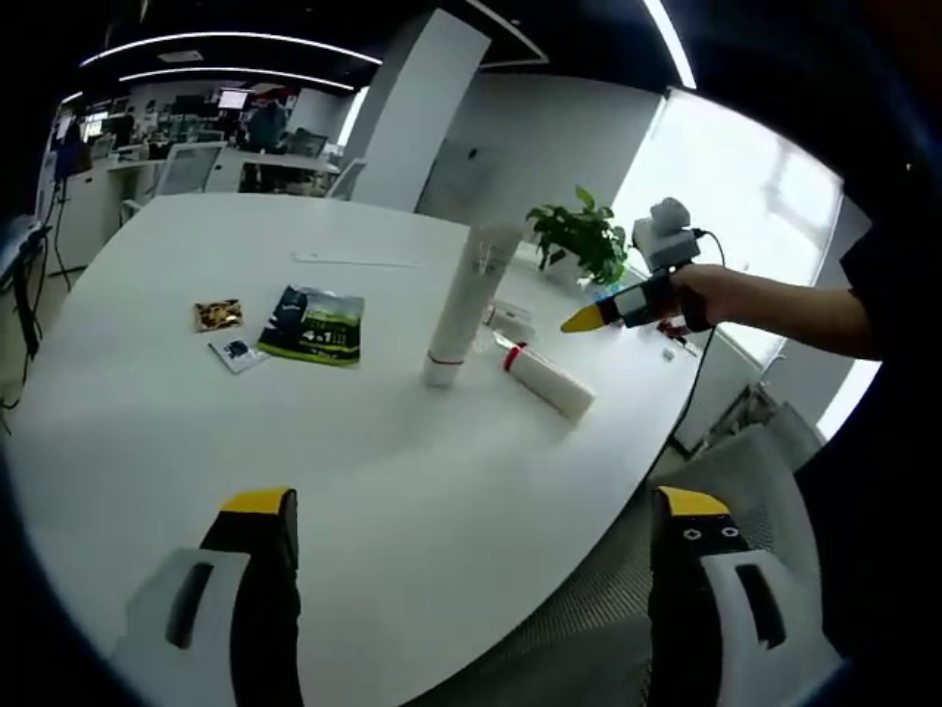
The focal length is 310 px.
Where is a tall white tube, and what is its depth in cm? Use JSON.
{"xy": [459, 302], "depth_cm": 29.3}
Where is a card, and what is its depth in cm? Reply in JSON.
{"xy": [236, 352], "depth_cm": 24.6}
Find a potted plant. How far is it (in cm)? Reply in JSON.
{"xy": [582, 236], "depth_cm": 96.0}
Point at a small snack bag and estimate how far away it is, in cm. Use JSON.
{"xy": [218, 312], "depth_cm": 27.2}
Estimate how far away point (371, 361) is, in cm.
33.0
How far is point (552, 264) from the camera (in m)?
1.03
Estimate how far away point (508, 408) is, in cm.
36.0
